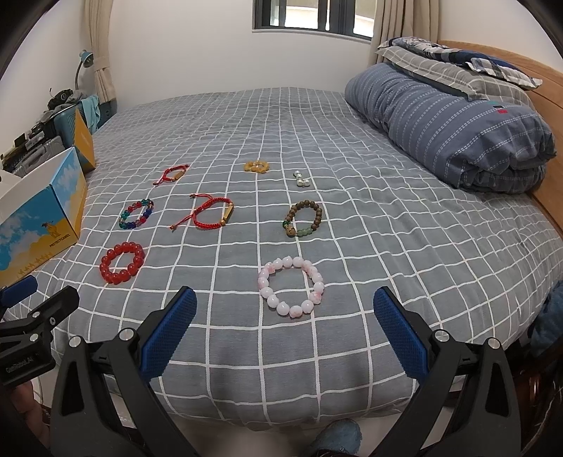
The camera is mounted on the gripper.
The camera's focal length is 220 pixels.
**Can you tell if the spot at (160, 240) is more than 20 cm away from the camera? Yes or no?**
Yes

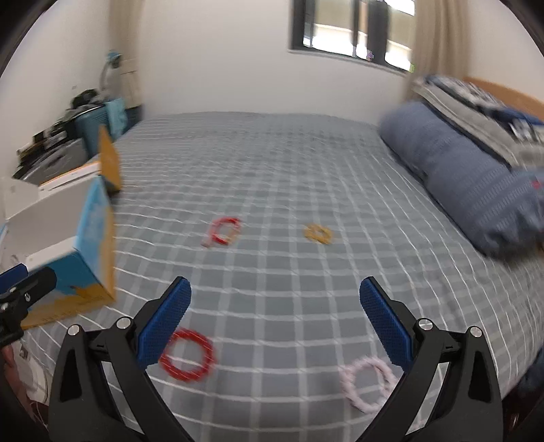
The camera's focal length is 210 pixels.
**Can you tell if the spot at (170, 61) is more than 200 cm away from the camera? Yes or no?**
No

